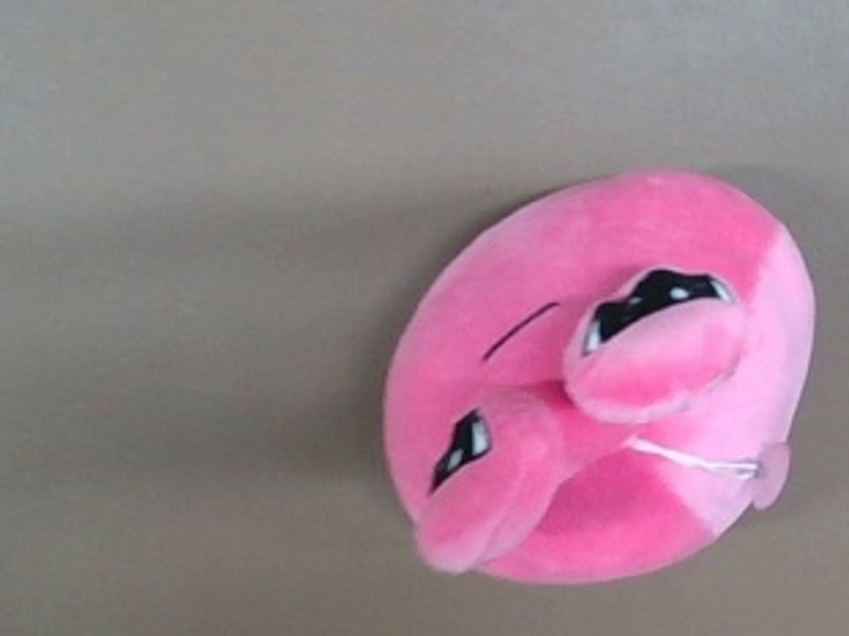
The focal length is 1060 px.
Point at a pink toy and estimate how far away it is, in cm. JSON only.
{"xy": [604, 386], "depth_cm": 31.6}
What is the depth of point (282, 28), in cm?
47.9
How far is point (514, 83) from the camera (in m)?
0.48
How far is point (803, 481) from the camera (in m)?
0.51
